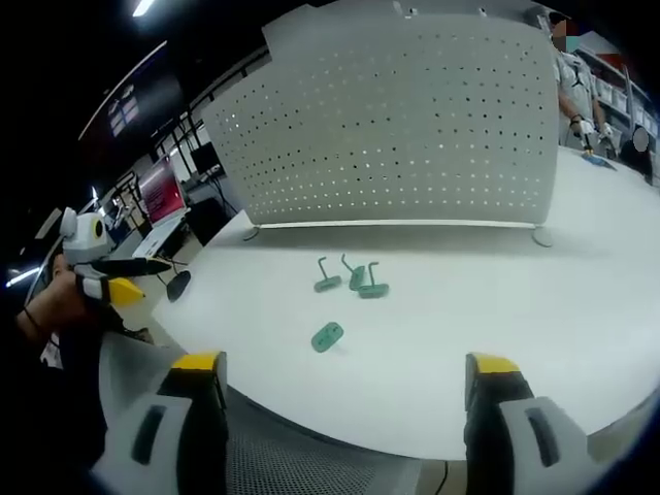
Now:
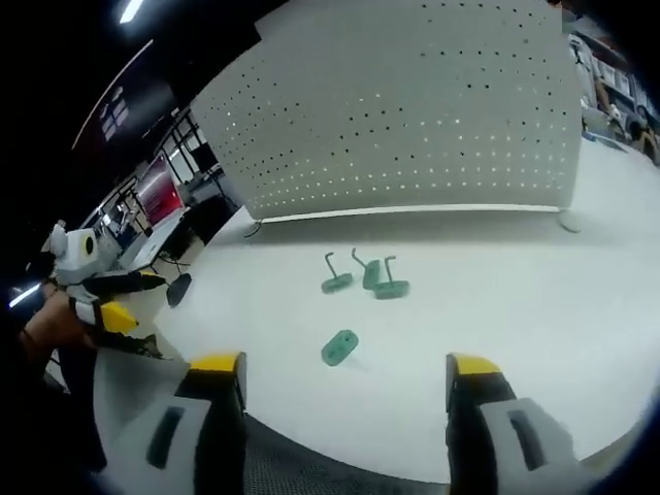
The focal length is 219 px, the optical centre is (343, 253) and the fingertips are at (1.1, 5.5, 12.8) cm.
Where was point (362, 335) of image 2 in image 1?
[347, 327]
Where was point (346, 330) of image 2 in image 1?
[333, 322]
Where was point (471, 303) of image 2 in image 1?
[444, 304]
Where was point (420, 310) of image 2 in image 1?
[400, 309]
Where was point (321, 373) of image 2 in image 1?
[309, 359]
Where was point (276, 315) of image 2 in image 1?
[271, 309]
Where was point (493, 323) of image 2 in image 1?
[464, 322]
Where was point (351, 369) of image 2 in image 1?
[336, 356]
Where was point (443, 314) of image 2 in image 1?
[419, 312]
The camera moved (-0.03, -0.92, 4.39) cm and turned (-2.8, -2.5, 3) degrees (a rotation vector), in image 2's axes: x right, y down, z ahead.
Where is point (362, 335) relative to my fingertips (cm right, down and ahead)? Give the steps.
In image 1: (347, 327)
Lens distortion: too large to triangulate
Estimated depth ≈ 23.3 cm
Right of the camera ≈ 2.2 cm
Down from the camera ≈ 9.3 cm
Offset = (right, down, depth) - fingertips = (2.2, 9.3, 23.3) - (1.1, 5.5, 12.8) = (1.1, 3.8, 10.5) cm
If I closed now, would that point be between the fingertips? no
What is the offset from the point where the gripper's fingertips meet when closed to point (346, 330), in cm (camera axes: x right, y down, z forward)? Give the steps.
In image 1: (333, 322)
Lens distortion: small
Corrected for the turn = (333, 322) rotated by (2.8, 2.5, -3) degrees = (346, 311)
Parallax in y = 311 - 330 = -19 px
Pixels from centre = 311 - 253 = 58 px
Depth = (focal length · move down - pixels from centre · move ahead) / parallax = (219 · (-0.92) - 58 · 4.39) / (-19) = (-201.48 - 254.62) / (-19) = -456.1 / (-19) = 24.0 cm
Right of the camera ≈ 0.4 cm
Down from the camera ≈ 8.8 cm
Offset = (right, down, depth) - fingertips = (0.4, 8.8, 24.0) - (1.1, 5.5, 12.8) = (-0.7, 3.3, 11.2) cm
If I closed now, would that point be between the fingertips? no
